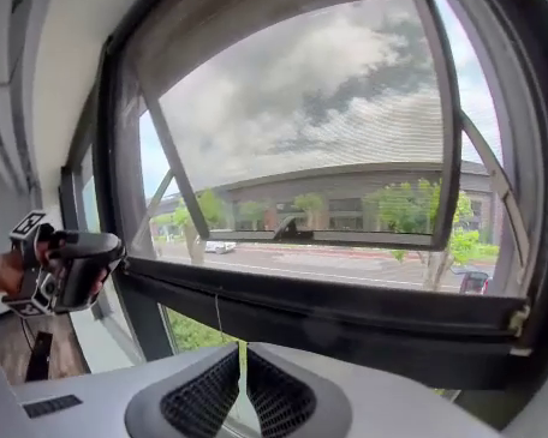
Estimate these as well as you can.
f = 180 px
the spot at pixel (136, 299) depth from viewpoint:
46.7 centimeters.
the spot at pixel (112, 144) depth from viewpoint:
40.7 centimeters.
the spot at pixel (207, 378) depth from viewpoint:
5.7 centimeters.
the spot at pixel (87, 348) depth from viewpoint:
83.5 centimeters.
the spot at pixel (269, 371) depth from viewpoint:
6.7 centimeters.
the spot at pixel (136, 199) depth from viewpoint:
46.6 centimeters.
